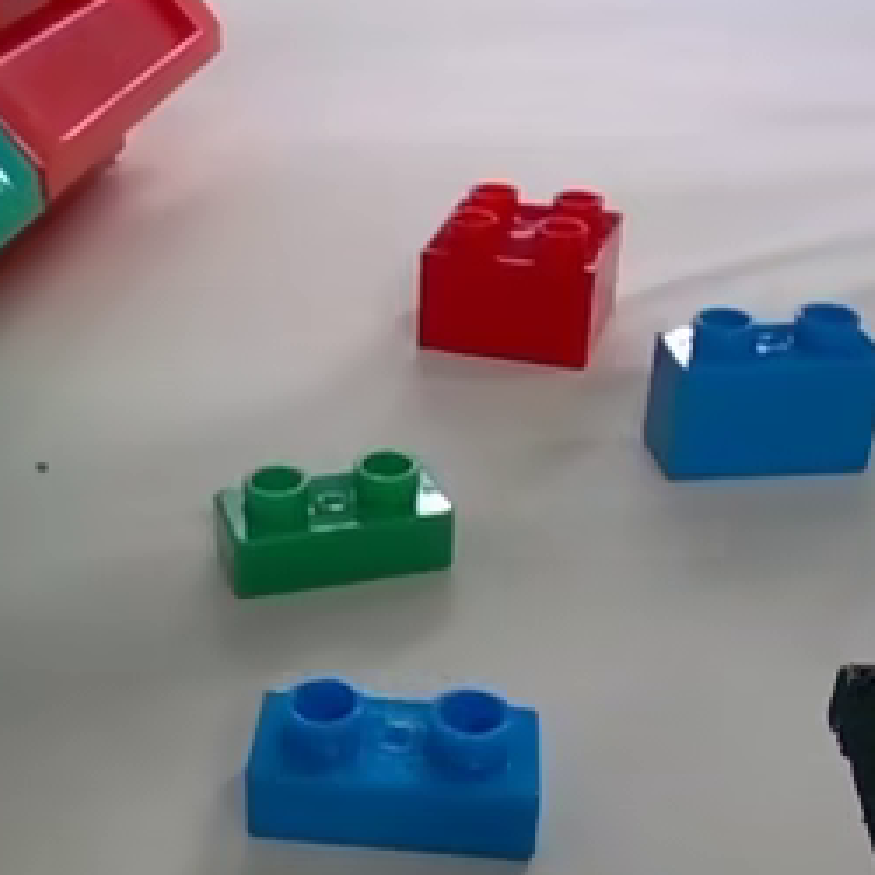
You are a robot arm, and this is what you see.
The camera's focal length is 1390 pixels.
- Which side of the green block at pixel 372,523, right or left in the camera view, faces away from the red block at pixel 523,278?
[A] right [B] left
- B
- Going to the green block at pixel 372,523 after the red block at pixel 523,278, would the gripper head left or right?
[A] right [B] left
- B
